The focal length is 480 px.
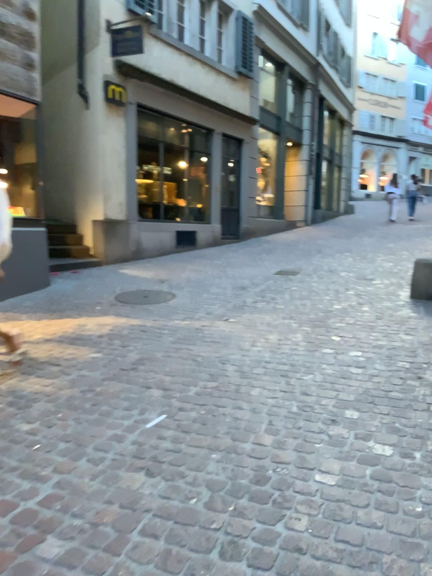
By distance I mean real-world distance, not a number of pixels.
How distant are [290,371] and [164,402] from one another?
88 cm

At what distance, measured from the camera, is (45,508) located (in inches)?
73.1

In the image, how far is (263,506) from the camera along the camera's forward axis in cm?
182

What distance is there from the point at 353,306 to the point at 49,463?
334 centimetres

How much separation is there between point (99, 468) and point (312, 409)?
115cm

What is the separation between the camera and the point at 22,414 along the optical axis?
106 inches

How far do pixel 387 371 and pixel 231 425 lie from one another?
1.16 metres

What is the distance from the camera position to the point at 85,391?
9.72ft

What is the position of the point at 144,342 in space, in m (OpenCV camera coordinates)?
(-0.58, 0.49, 3.92)

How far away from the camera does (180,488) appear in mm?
1954

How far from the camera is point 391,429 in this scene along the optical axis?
91.8 inches

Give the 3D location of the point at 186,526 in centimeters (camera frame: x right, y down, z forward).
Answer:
(-10, 87, 173)

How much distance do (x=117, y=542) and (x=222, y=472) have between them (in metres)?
0.55

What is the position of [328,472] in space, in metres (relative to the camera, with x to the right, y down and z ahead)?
(0.47, 0.80, 2.02)

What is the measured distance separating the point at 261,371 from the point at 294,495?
1327 millimetres

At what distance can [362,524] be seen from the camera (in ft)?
5.60

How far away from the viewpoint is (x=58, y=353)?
3662mm

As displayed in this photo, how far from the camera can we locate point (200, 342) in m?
3.87
